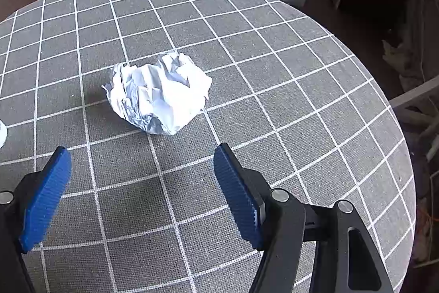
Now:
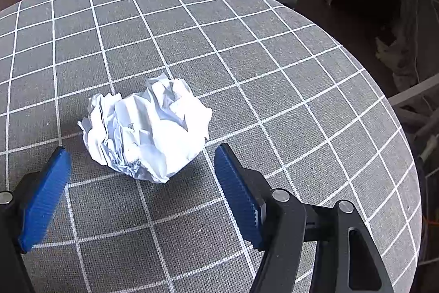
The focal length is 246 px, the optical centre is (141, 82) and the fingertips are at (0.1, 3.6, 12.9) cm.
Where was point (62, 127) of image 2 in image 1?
[85, 97]
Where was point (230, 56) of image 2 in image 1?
[230, 41]
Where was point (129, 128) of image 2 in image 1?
[144, 87]
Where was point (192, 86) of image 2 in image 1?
[196, 63]
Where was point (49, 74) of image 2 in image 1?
[74, 56]
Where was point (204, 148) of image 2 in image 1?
[206, 113]
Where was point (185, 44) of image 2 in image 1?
[191, 32]
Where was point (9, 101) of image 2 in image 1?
[37, 78]
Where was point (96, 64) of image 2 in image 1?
[115, 48]
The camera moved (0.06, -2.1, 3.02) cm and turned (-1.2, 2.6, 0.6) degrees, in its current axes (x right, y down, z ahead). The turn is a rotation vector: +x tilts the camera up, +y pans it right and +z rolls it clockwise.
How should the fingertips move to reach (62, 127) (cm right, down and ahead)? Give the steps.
Same point in image 1: (85, 97)
Lens distortion: small
With the camera's turn undone = (85, 97) rotated by (1.2, -2.6, -0.6) degrees = (73, 93)
Parallax in y = 93 − 127 = -34 px
Pixels from centre = 93 − 82 = 11 px
Depth = (focal length × move down − pixels from centre × move ahead) ÷ parallax = (246 × (-2.1) − 11 × 3.02) ÷ (-34) = (-516.6 − 33.22) ÷ (-34) = -549.82 ÷ (-34) = 16.2 cm
Right of the camera ≈ -5.5 cm
Down from the camera ≈ 3.1 cm
From the fingertips = (right, down, depth) − fingertips = (-5.5, 3.1, 16.2) − (0.1, 3.6, 12.9) = (-5.6, -0.5, 3.3) cm
Between the fingers? no
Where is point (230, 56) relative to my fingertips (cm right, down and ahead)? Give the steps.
Same point in image 1: (230, 41)
Lens distortion: small
With the camera's turn undone = (230, 41) rotated by (1.2, -2.6, -0.6) degrees = (217, 35)
Parallax in y = 35 − 56 = -21 px
Pixels from centre = 35 − 82 = -47 px
Depth = (focal length × move down − pixels from centre × move ahead) ÷ parallax = (246 × (-2.1) − (-47) × 3.02) ÷ (-21) = (-516.6 − (-141.94)) ÷ (-21) = -374.66 ÷ (-21) = 17.8 cm
Right of the camera ≈ 6.8 cm
Down from the camera ≈ -2.0 cm
From the fingertips = (right, down, depth) − fingertips = (6.8, -2.0, 17.8) − (0.1, 3.6, 12.9) = (6.7, -5.6, 4.9) cm
Between the fingers? no
